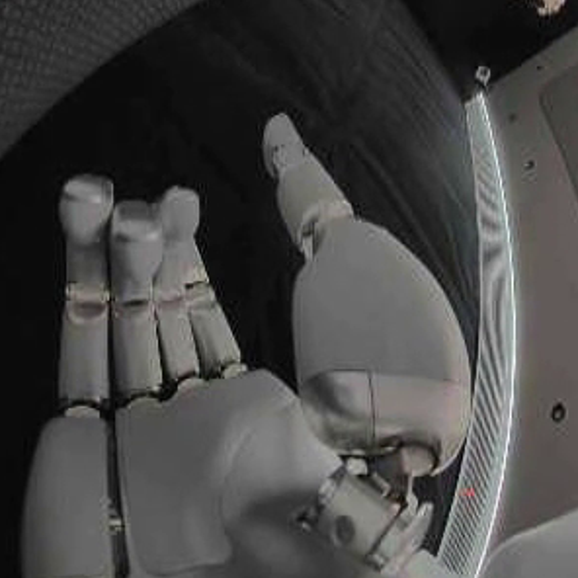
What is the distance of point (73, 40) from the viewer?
0.377 feet

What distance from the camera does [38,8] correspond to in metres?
0.068

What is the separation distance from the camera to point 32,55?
8.8 cm

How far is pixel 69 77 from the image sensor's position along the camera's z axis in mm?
139

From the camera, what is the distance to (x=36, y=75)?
103mm

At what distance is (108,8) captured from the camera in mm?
125
